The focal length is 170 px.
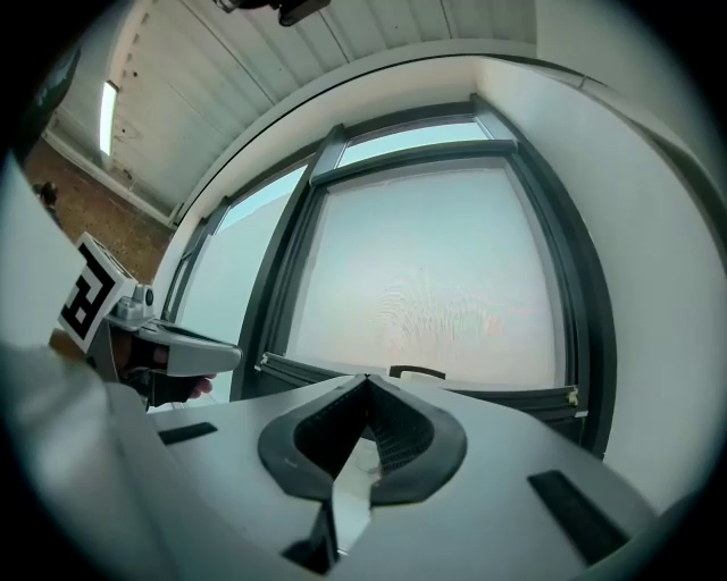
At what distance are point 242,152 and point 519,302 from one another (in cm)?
216.4

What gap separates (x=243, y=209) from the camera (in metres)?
1.334

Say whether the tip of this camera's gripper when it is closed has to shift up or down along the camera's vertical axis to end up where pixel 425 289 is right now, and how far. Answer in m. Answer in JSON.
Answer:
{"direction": "up", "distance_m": 0.056}

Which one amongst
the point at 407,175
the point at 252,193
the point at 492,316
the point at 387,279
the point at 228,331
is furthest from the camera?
the point at 252,193

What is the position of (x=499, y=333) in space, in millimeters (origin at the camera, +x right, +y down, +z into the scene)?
(303, 95, 328)

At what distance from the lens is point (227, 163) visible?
1.224 metres

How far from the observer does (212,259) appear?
119.0 centimetres

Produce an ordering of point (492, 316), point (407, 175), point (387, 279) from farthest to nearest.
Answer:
point (407, 175), point (387, 279), point (492, 316)

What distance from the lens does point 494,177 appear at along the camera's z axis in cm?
46.1

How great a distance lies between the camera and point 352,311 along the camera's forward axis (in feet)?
1.615

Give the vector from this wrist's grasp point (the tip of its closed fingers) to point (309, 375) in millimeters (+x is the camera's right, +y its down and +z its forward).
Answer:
(-139, 164, 301)

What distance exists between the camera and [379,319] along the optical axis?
45.3cm

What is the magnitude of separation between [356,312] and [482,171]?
2.235 feet

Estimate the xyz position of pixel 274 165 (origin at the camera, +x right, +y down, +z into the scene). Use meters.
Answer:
(-0.857, -1.181, 1.279)

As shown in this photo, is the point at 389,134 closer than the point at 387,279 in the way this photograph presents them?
No

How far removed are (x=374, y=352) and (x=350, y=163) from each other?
0.715 meters

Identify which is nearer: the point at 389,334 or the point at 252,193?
the point at 389,334

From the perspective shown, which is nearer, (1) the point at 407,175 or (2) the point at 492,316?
(2) the point at 492,316

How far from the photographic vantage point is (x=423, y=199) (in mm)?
542

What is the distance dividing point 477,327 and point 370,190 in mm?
640

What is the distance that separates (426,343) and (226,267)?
4.185 feet

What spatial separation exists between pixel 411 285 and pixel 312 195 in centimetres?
57.6

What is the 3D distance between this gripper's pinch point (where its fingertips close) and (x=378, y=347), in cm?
33.5

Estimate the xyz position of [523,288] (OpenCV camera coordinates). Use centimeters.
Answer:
(38.4, -0.6, 33.4)

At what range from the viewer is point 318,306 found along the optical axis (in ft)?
1.788

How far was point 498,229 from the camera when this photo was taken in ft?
1.330

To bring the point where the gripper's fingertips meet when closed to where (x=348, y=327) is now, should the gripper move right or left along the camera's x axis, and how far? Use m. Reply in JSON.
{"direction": "left", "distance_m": 0.044}
